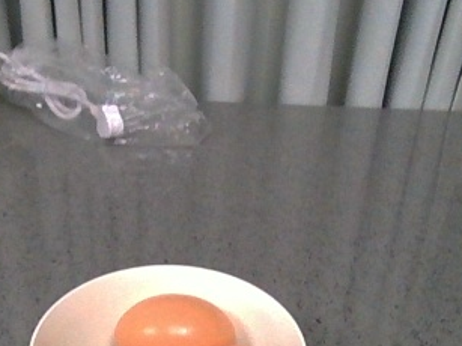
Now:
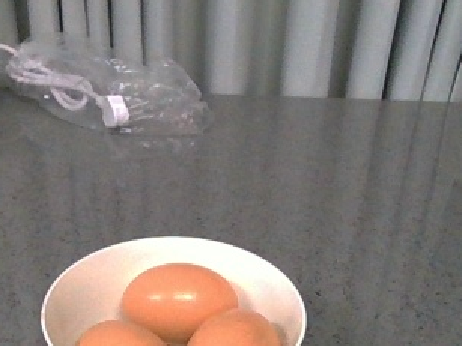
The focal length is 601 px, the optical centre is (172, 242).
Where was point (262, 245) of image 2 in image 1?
[260, 268]
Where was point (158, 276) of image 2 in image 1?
[152, 308]
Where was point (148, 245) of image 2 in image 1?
[142, 275]
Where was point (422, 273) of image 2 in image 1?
[425, 297]
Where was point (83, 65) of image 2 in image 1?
[77, 73]
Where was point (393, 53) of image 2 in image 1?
[394, 60]
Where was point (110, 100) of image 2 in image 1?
[104, 109]
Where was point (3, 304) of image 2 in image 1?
out of view
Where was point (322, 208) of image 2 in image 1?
[322, 226]
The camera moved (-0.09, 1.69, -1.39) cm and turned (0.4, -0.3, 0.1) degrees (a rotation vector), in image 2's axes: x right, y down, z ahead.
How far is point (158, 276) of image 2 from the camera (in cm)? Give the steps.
Same point in image 1: (152, 308)
Lens distortion: small
Without the rotation = (152, 308) rotated by (-0.4, 0.3, -0.1) degrees = (155, 312)
Disparity in y = 312 - 276 = 36 px
Pixels from centre = 312 - 242 = 70 px
Depth = (focal length × move down - pixels from centre × move ahead) / disparity = (601 × 1.69 - 70 × (-1.39)) / 36 = (1015.69 - (-97.3)) / 36 = 1112.99 / 36 = 30.9 cm
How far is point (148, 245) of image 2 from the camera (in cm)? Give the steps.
Same point in image 1: (142, 275)
Lens distortion: small
Without the rotation = (142, 275) rotated by (-0.4, 0.3, -0.1) degrees = (145, 279)
Disparity in y = 279 - 245 = 34 px
Pixels from centre = 279 - 242 = 37 px
Depth = (focal length × move down - pixels from centre × move ahead) / disparity = (601 × 1.69 - 37 × (-1.39)) / 34 = (1015.69 - (-51.43)) / 34 = 1067.12 / 34 = 31.4 cm
